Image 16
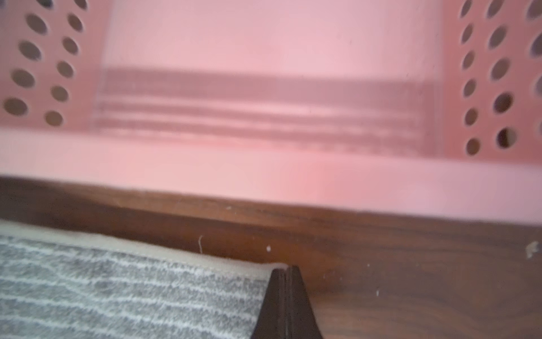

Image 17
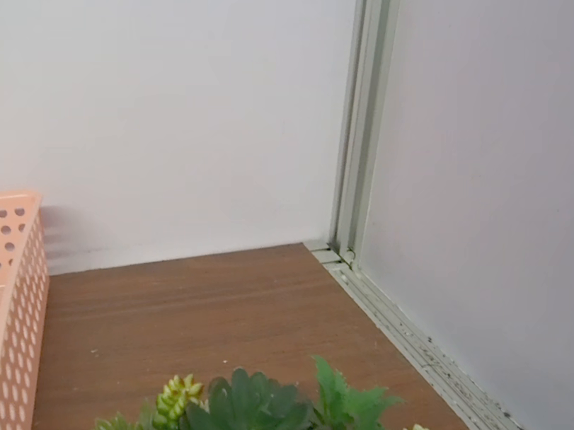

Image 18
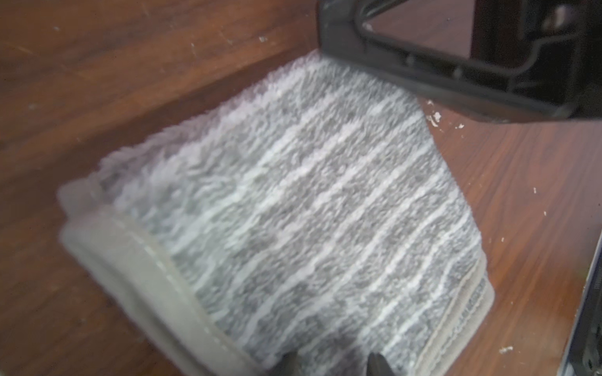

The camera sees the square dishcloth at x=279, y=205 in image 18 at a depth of 3.6 inches.
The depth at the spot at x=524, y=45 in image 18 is 3.2 inches.
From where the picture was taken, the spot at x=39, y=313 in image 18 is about 3.0 inches away.
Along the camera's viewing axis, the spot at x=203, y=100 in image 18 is 3.8 inches out.
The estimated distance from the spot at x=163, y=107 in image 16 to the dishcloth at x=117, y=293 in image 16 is 4.4 inches.
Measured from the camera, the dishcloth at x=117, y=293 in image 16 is 4.5 inches away.
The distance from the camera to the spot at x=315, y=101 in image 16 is 4.9 inches.
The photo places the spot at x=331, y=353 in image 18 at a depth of 3.5 inches.
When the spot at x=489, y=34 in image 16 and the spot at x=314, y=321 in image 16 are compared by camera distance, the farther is the spot at x=489, y=34 in image 16.
